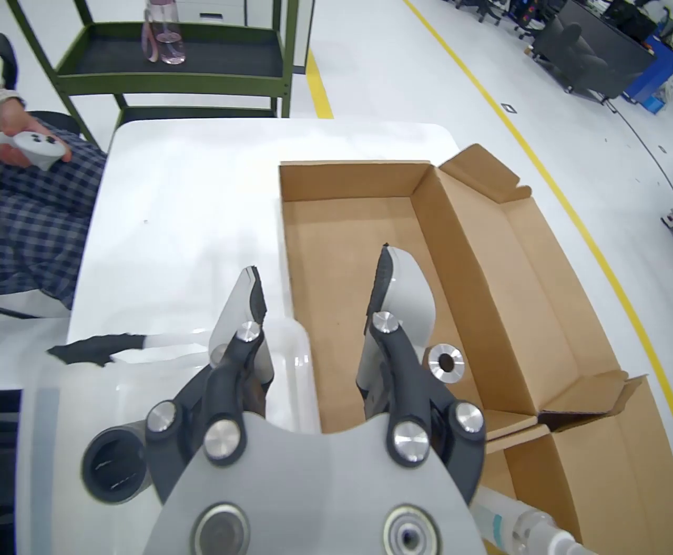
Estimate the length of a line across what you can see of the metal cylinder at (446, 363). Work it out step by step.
Physical span ≈ 4.0 cm
Endpoints: (434, 345), (458, 381)
Span in the image = √((458 − 434)² + (381 − 345)²) = 43 px
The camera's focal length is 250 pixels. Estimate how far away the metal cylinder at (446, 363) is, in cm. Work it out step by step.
Depth = focal length × physical span ÷ span in the image = 250 × 4.0 ÷ 43 = 23.3 cm
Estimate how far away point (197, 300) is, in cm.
29.3
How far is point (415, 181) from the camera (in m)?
0.366
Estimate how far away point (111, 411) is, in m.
0.234
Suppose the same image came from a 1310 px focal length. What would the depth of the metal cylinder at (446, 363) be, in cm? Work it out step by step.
Depth = focal length × physical span ÷ span in the image = 1310 × 4.0 ÷ 43 = 121.9 cm
